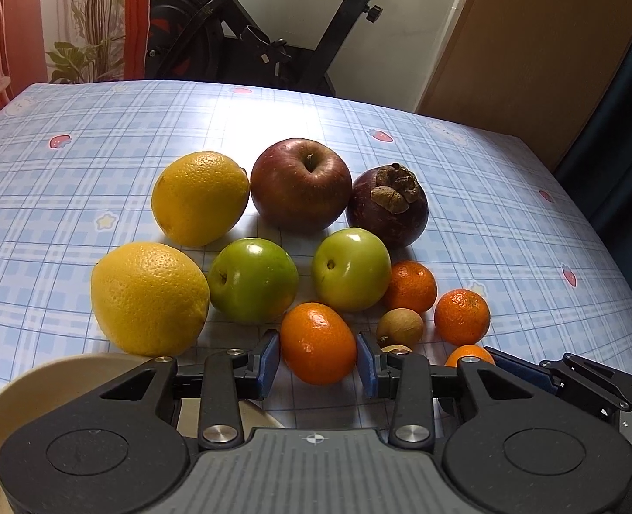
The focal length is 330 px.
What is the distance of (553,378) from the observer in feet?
0.477

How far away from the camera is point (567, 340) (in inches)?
8.84

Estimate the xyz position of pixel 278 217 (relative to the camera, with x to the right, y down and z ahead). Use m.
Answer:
(-0.023, -0.024, 0.201)

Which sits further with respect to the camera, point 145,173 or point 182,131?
point 182,131

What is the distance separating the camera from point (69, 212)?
19.1cm

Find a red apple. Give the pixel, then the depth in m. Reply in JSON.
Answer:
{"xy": [301, 183], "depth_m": 0.187}

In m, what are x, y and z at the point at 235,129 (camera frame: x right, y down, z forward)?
(-0.079, -0.125, 0.296)

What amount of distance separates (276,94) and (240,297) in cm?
30.7

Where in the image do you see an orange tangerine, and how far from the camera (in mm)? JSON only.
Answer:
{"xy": [317, 339], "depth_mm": 136}

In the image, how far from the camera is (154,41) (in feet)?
2.782

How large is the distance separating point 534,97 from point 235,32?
0.848 m

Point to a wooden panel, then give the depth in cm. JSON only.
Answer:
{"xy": [540, 42], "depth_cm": 37.3}

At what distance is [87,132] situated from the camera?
0.822 ft

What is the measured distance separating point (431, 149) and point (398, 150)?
0.057 metres

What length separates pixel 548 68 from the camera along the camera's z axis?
15.73 inches

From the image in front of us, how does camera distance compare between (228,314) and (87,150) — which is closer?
(228,314)

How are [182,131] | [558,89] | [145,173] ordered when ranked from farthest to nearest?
[558,89]
[182,131]
[145,173]

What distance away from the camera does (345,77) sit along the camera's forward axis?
1.117 meters

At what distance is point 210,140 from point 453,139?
32.0cm

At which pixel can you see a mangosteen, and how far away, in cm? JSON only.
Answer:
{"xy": [388, 206], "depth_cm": 19.5}

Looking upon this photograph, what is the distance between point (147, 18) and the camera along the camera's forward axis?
2.335 ft
